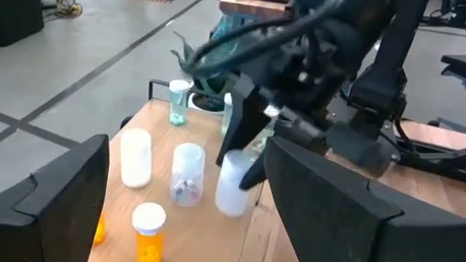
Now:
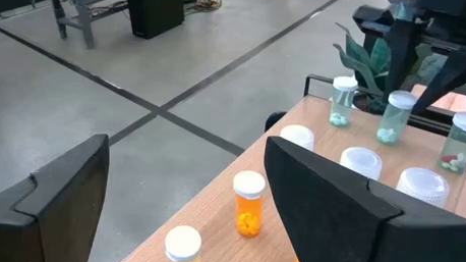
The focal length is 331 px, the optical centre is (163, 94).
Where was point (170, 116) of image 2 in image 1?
[32, 129]
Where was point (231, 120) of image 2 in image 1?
[97, 127]
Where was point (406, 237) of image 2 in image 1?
on the gripper
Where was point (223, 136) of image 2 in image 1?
hidden
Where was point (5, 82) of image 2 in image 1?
out of view
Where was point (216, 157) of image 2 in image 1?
hidden
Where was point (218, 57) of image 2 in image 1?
[81, 64]
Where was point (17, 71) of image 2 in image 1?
out of view
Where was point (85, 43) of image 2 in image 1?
out of view
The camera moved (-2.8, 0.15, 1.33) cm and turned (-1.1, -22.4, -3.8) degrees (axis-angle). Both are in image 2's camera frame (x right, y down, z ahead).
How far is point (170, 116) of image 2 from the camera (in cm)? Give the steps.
In image 1: (32, 129)
Lens distortion: small
Without the rotation = (32, 129) rotated by (1.1, 22.4, 3.8) degrees = (166, 116)
Shift in x = 166 - 170 = -4 px, too small to triangulate
Depth by eye ≈ 226.8 cm
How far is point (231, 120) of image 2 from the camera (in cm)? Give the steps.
In image 1: (97, 127)
Lens distortion: small
Without the rotation = (97, 127) rotated by (1.1, 22.4, 3.8) degrees = (226, 120)
Shift in x = 226 - 231 = -5 px, too small to triangulate
Depth by eye ≈ 213.3 cm
